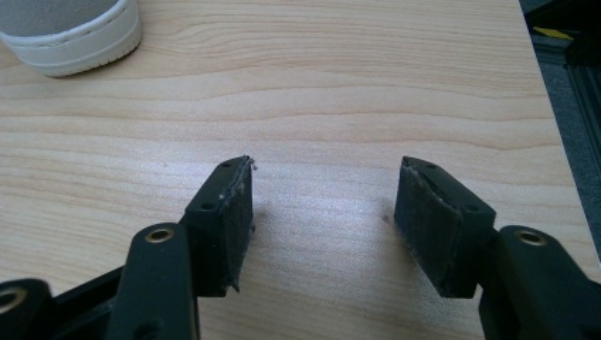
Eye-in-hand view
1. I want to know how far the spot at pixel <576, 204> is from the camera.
Around 0.112 m.
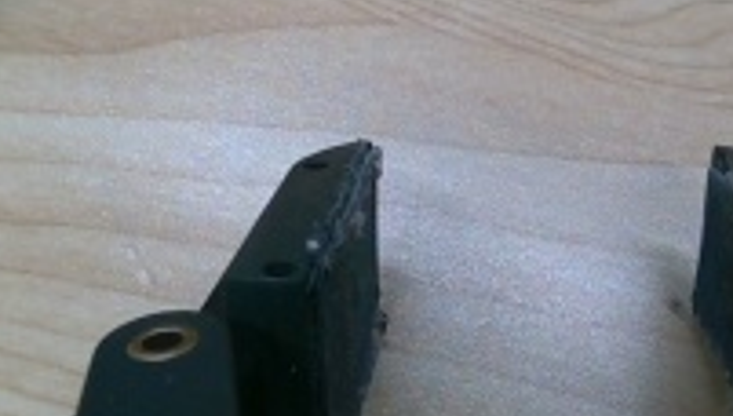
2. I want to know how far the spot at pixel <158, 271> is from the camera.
Around 0.116 m.
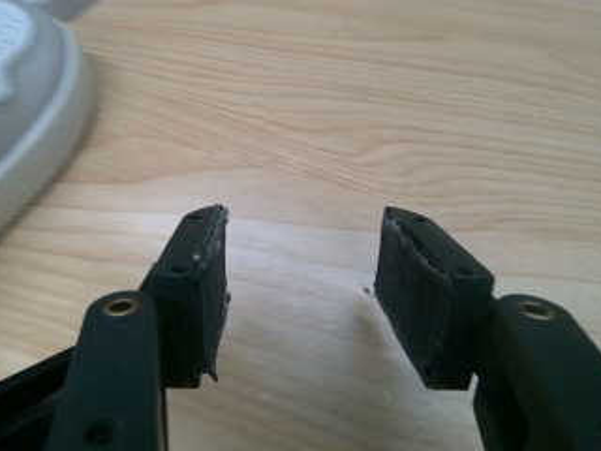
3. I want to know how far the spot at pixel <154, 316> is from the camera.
Around 0.064 m.
